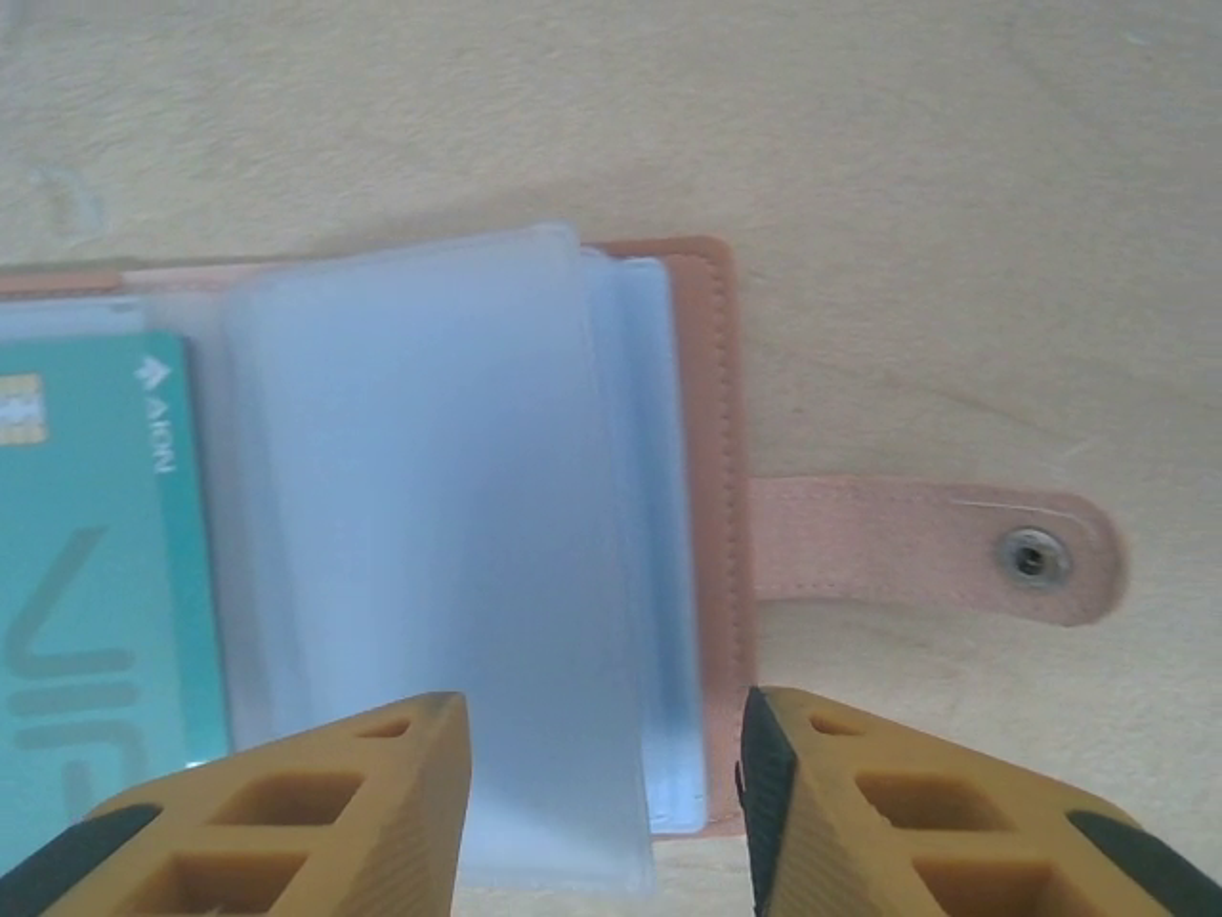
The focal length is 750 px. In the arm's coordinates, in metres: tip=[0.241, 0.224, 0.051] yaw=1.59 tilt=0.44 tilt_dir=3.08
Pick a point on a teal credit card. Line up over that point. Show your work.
Teal credit card: at (96, 574)
Going straight down, the gripper lands at: (608, 673)
Gap right in the picture ≈ -0.084 m
Gap up in the picture ≈ 0.014 m
Picture right, in the arm's axes = (cos(yaw), sin(yaw)) = (cos(1.59), sin(1.59)) = (-0.019, 1.000)
Picture up, in the arm's axes = (-sin(yaw), cos(yaw)) = (-1.000, -0.019)
Move = gap right × picture right + gap up × picture up = -0.084 × (-0.019, 1.000) + 0.014 × (-1.000, -0.019) = (-0.012, -0.084) m
New position = tip + move = (0.241, 0.224) + (-0.012, -0.084) = (0.229, 0.140) m
Length of the move = √((-0.012)² + (-0.084)²) = 0.085 m
Already lined up (within 0.02 m)? 0.085 ≥ 0.02, so no
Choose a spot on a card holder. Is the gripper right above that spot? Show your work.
Card holder: at (722, 478)
Going straight down, the gripper lands at: (608, 673)
Gap right in the picture ≈ 0.021 m
Gap up in the picture ≈ 0.029 m
Picture right, in the arm's axes = (cos(yaw), sin(yaw)) = (cos(1.59), sin(1.59)) = (-0.019, 1.000)
Picture up, in the arm's axes = (-sin(yaw), cos(yaw)) = (-1.000, -0.019)
Move = gap right × picture right + gap up × picture up = 0.021 × (-0.019, 1.000) + 0.029 × (-1.000, -0.019) = (-0.029, 0.020) m
New position = tip + move = (0.241, 0.224) + (-0.029, 0.020) = (0.212, 0.244) m
Length of the move = √((-0.029)² + 0.020²) = 0.035 m
Lined up (within 0.02 m)? 0.035 ≥ 0.02, so no
